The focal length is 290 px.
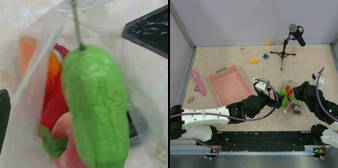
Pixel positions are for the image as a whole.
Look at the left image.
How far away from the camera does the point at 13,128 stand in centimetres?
37.0

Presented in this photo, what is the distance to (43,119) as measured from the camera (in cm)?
30.0

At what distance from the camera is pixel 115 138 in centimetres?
20.7

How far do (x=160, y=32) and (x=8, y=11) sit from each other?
0.307m

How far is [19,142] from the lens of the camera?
1.215 feet

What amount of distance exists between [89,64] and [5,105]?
2.52 inches

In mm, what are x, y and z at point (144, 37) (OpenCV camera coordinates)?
(48, -37, 229)

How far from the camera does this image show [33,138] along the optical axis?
376mm

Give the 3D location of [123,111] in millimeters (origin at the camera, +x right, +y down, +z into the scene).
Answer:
(28, 19, 208)

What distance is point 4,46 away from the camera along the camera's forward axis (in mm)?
427

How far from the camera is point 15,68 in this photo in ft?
1.368

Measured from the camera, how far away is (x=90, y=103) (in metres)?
0.192
